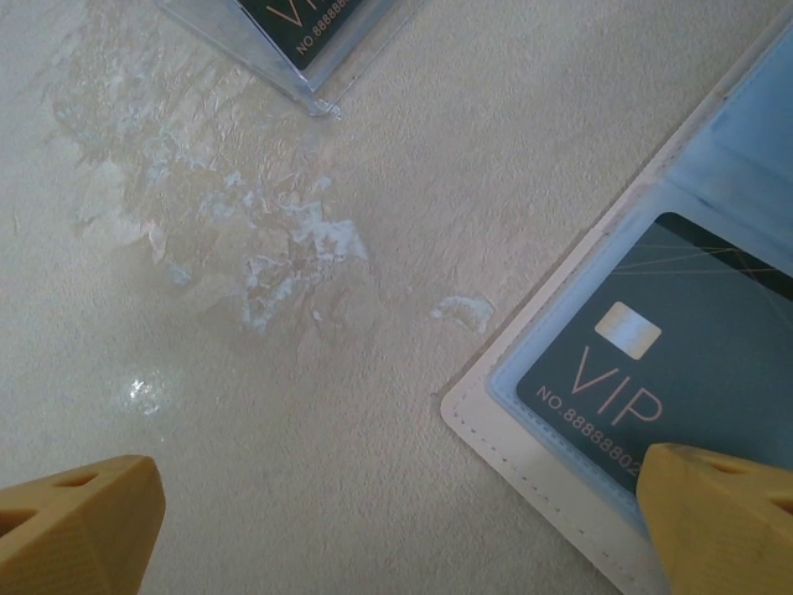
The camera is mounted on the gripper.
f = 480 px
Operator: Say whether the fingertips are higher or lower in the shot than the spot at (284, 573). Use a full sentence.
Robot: In the shot, the fingertips appear higher than the spot at (284, 573).
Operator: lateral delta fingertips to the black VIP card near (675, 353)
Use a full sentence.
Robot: Taken left-right from the claw, the black VIP card near (675, 353) is located 6 cm right.
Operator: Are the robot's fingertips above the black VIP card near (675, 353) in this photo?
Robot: No.
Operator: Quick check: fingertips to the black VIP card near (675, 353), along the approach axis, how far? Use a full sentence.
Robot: Projected onto the approach axis, the distance from the fingertips to the black VIP card near (675, 353) comes to 2 cm.
